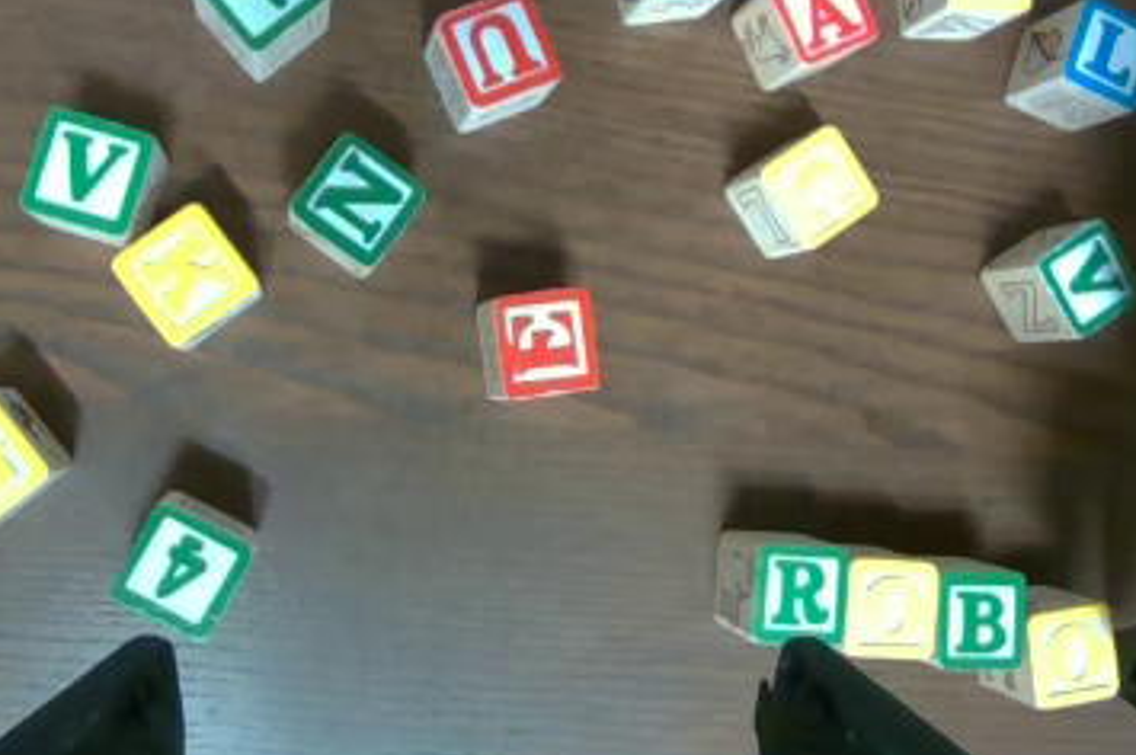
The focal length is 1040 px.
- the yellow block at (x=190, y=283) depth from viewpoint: 290 mm
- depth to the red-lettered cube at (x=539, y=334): 305 mm
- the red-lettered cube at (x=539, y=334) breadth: 33 mm
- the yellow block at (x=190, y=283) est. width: 30 mm
